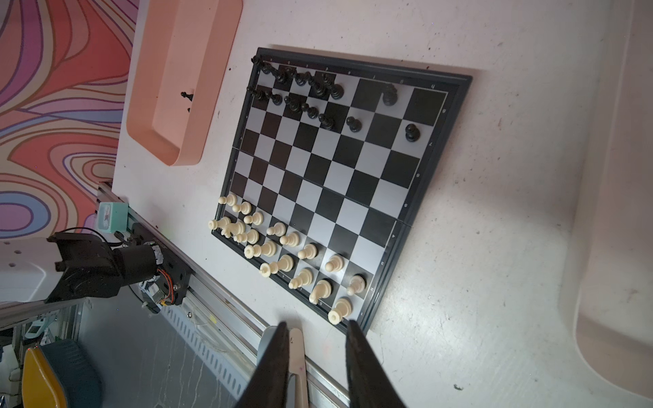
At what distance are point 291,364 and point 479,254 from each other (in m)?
0.225

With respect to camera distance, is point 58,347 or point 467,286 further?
point 58,347

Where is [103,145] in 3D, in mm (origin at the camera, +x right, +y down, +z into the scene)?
(-523, -134, 566)

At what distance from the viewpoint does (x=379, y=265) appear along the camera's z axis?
0.222 metres

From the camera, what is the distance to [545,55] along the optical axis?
18.0cm

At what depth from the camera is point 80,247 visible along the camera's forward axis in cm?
33.7

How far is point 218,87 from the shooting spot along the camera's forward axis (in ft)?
1.177

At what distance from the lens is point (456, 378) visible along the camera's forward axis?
209mm

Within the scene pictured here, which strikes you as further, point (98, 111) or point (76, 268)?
point (98, 111)

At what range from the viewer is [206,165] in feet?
1.244

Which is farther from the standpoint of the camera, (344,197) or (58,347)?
(58,347)

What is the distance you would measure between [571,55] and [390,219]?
176 millimetres

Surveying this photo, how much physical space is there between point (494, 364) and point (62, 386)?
826 millimetres

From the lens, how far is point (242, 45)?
339 millimetres

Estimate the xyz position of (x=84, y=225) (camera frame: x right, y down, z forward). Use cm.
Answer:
(-59.3, 5.2, 58.9)

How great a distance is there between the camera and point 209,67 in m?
0.331

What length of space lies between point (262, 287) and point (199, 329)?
0.162 meters
